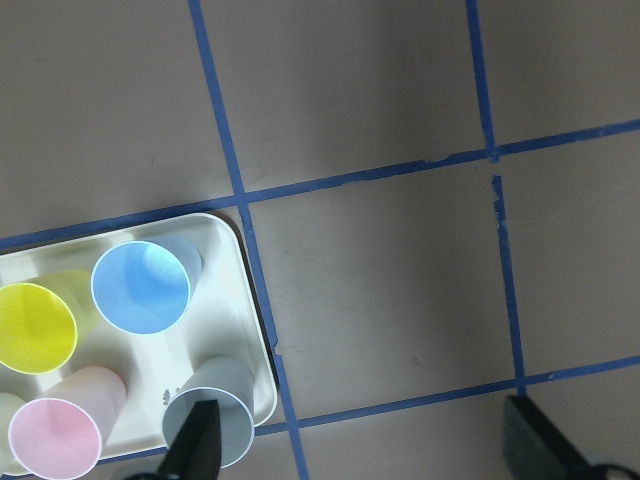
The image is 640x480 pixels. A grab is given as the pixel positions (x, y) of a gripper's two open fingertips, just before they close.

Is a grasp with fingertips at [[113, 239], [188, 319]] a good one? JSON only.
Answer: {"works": true}

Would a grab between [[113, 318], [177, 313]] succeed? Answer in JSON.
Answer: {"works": false, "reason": "finger_hits_object"}

